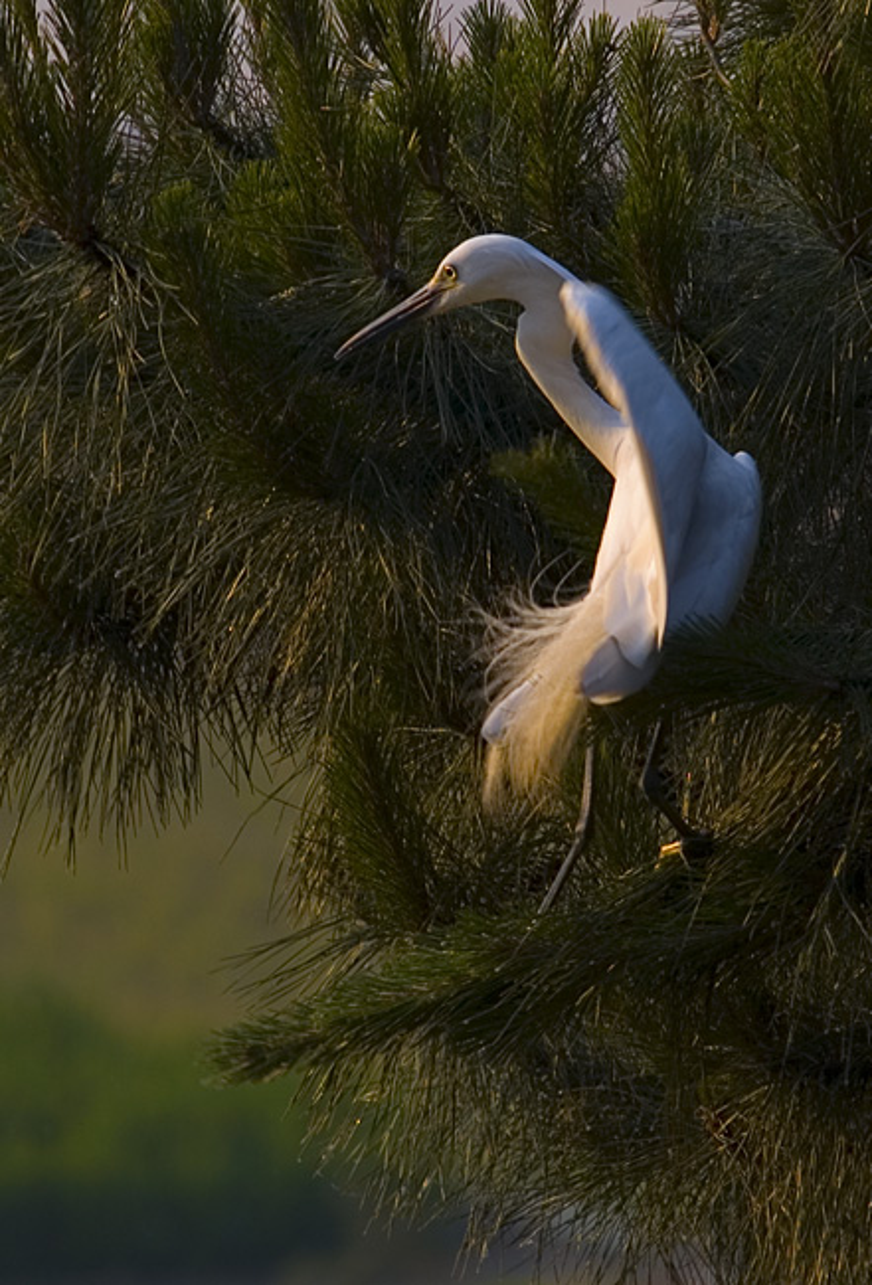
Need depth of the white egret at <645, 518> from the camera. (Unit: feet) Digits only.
6.2
